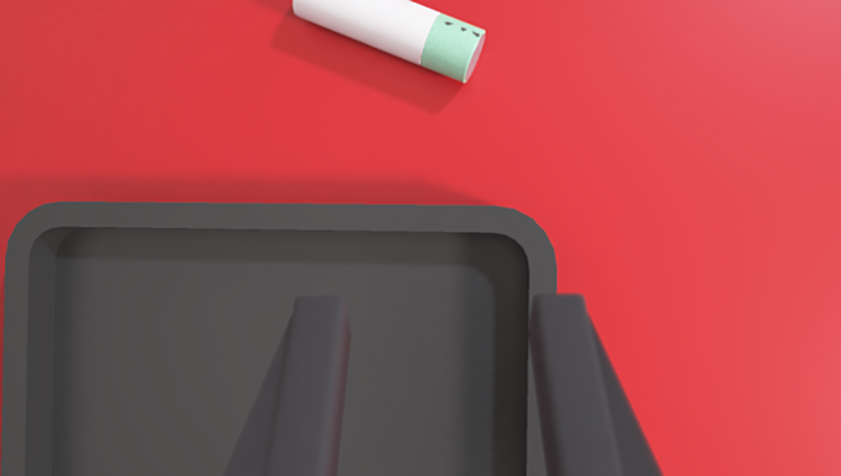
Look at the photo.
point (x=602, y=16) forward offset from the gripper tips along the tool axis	11 cm
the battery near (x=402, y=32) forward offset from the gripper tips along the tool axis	10 cm
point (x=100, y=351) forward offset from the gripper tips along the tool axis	6 cm
